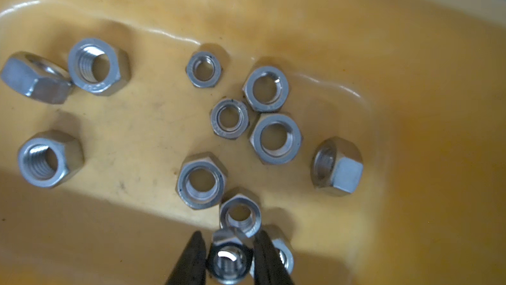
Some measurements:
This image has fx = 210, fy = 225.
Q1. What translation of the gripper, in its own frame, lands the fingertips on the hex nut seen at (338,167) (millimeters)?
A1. Move the gripper 49 mm to the right, 28 mm up and 16 mm forward.

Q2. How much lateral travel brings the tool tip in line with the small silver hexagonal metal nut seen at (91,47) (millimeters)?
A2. Estimate: 66 mm to the left.

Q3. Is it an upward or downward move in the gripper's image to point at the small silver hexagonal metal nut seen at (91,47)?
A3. Go up to aim at the small silver hexagonal metal nut seen at (91,47).

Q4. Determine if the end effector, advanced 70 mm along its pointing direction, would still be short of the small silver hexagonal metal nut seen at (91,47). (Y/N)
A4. N.

